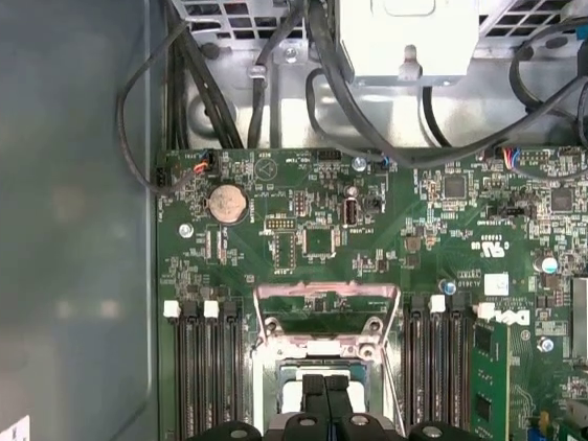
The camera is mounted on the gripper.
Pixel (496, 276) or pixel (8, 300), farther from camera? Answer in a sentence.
Pixel (496, 276) is further away.

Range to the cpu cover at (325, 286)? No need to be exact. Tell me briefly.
Approximately 0.22 m.

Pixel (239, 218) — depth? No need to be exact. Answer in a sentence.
The camera is 0.22 m from pixel (239, 218).

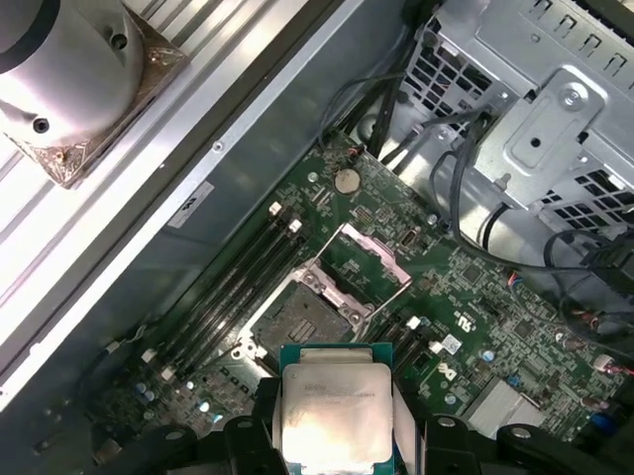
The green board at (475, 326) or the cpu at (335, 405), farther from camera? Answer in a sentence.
The green board is further away.

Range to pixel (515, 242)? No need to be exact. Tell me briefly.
Approximately 0.32 m.

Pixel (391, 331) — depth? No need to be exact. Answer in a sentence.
The camera is 0.30 m from pixel (391, 331).

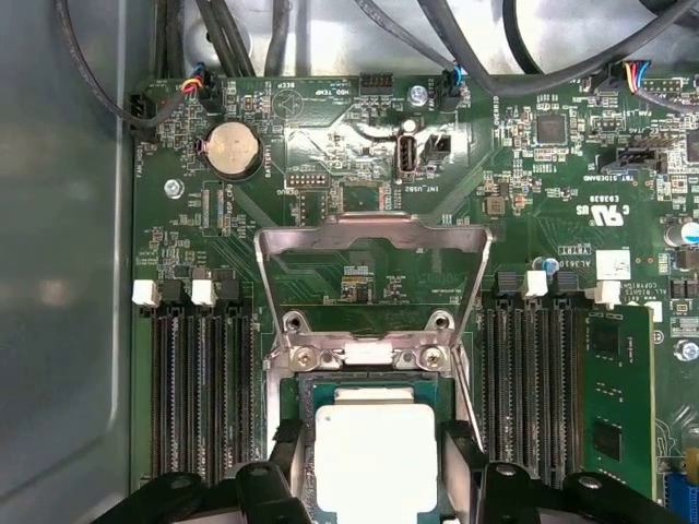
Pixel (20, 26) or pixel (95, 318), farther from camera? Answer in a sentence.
Pixel (95, 318) is further away.

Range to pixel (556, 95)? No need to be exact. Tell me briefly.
Approximately 0.17 m.

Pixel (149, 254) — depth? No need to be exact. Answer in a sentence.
The camera is 0.17 m from pixel (149, 254).

